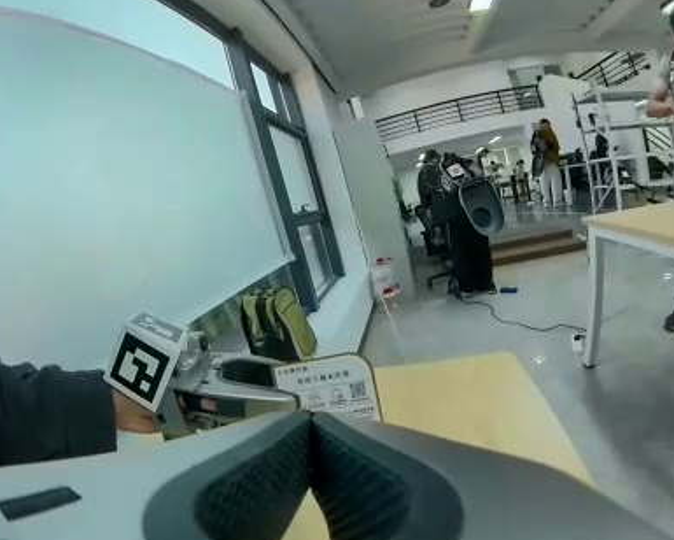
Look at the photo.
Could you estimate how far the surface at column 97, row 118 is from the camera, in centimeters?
Roughly 63.2 centimeters.

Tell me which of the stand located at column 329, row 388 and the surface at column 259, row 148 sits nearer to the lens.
The stand located at column 329, row 388 is nearer the lens.

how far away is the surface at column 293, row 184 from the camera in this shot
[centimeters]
I'd say 208.0 centimeters.

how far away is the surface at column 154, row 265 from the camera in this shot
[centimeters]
Approximately 81.3 centimeters.

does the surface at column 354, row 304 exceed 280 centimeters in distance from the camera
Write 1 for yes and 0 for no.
0

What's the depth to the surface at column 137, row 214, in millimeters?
Depth: 771 millimeters.

